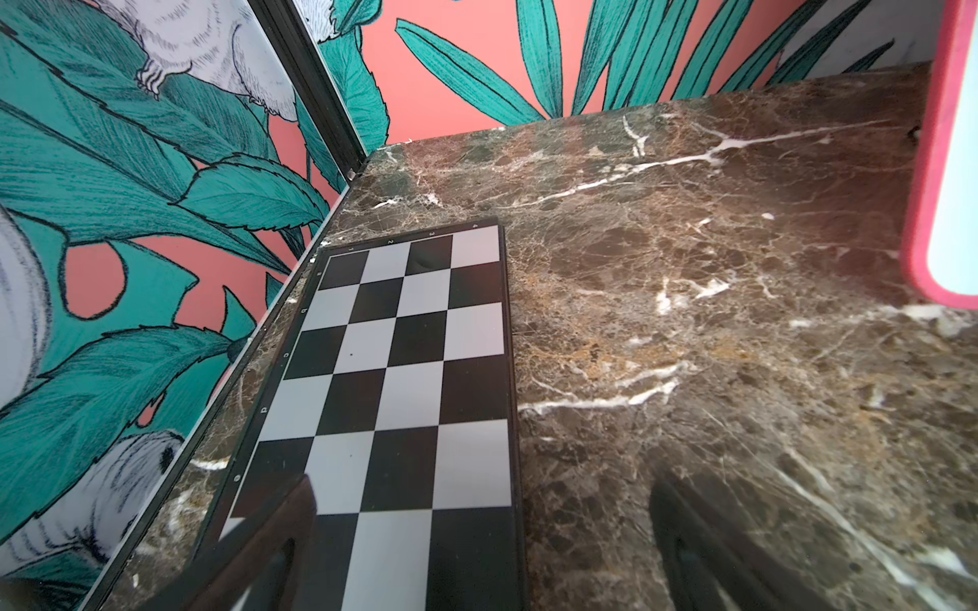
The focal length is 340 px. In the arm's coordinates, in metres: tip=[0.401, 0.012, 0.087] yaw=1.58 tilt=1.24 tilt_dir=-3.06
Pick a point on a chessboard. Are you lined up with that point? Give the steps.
Chessboard: pixel (385, 410)
Spot straight below the gripper: (506, 529)
Offset right in the image ~ -0.057 m
Offset up in the image ~ 0.050 m
Image right, in the arm's axes = (cos(yaw), sin(yaw)) = (cos(1.58), sin(1.58)) = (-0.009, 1.000)
Image up, in the arm's axes = (-sin(yaw), cos(yaw)) = (-1.000, -0.009)
Move = offset right * image right + offset up * image up = -0.057 * (-0.009, 1.000) + 0.050 * (-1.000, -0.009) = (-0.049, -0.057) m
New position = tip + move = (0.401, 0.012) + (-0.049, -0.057) = (0.352, -0.045) m
Distance to move = sqrt((-0.049)**2 + (-0.057)**2) = 0.075 m
Lined up (within 0.02 m)? 0.075 >= 0.02, so no
